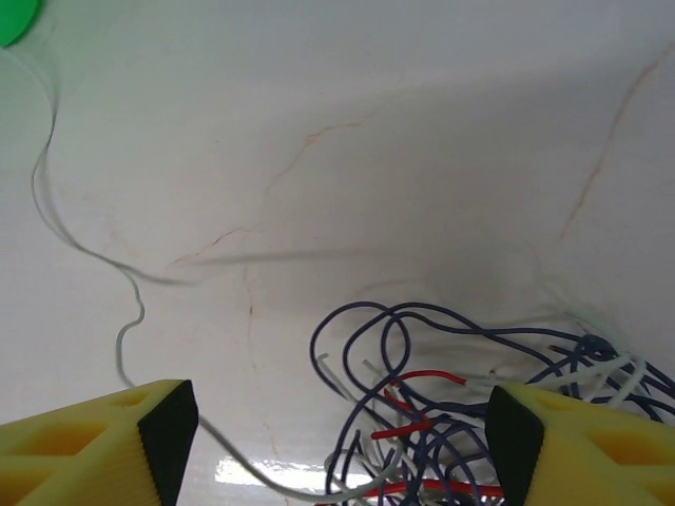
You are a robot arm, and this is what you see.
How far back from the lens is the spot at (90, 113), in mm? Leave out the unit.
206

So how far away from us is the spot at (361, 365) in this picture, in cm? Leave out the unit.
16.0

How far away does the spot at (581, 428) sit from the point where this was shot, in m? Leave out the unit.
0.070

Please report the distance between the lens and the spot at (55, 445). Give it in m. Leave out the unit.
0.070

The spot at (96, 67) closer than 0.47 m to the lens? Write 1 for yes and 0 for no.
1

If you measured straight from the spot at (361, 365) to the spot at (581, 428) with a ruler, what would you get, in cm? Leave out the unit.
9.6

